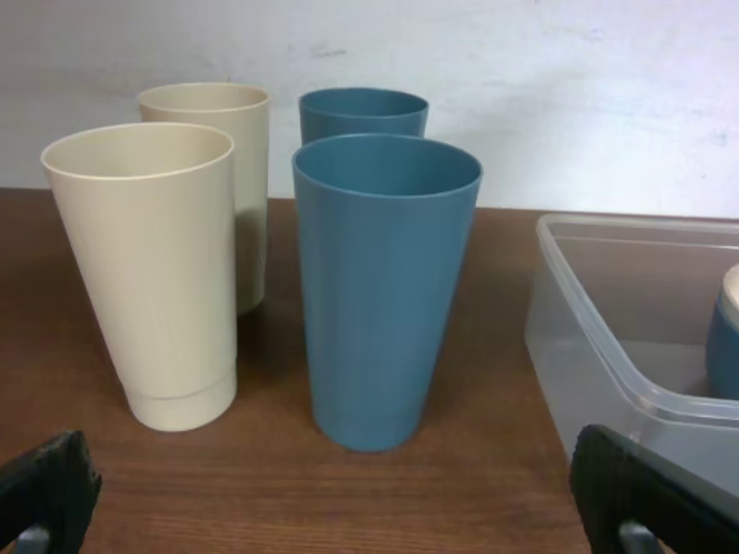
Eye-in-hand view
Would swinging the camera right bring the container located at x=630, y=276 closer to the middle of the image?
yes
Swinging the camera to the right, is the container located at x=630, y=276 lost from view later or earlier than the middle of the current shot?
later
